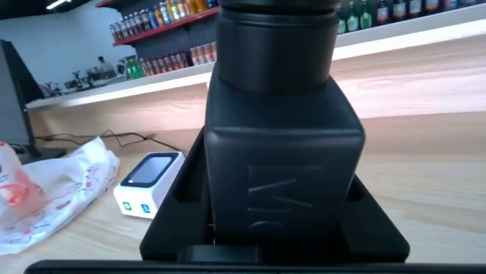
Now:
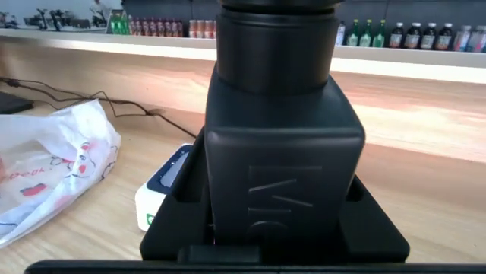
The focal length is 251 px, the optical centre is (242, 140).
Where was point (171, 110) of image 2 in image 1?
[162, 132]
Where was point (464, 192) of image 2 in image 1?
[368, 143]
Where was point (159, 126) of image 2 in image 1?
[153, 147]
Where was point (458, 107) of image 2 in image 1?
[355, 76]
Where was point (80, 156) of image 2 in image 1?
[86, 176]
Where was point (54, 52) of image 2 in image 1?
[75, 109]
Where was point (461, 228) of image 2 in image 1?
hidden
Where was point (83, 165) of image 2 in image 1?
[88, 182]
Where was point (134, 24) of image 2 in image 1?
[145, 65]
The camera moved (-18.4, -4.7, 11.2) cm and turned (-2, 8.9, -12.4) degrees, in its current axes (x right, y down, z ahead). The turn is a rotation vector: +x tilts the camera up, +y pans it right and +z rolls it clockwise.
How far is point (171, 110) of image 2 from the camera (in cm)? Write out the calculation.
Match in image 1: (162, 132)
Lens distortion: small
Corrected for the turn = (162, 132) rotated by (2, -8.9, 12.4) degrees = (121, 100)
Parallax in x = 121 - 171 = -50 px
Pixels from centre = 121 - 242 = -121 px
Depth = (focal length · move right - pixels from centre · move ahead) / parallax = (251 · (-18.4) - (-121) · 11.2) / (-50) = (-4618.4 - (-1355.2)) / (-50) = -3263.2 / (-50) = 65.3 cm
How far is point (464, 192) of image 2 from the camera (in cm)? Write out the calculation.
Match in image 1: (368, 143)
Lens distortion: small
Corrected for the turn = (368, 143) rotated by (2, -8.9, 12.4) degrees = (320, 156)
Parallax in x = 320 - 464 = -144 px
Pixels from centre = 320 - 242 = 78 px
Depth = (focal length · move right - pixels from centre · move ahead) / parallax = (251 · (-18.4) - 78 · 11.2) / (-144) = (-4618.4 - 873.6) / (-144) = -5492 / (-144) = 38.1 cm
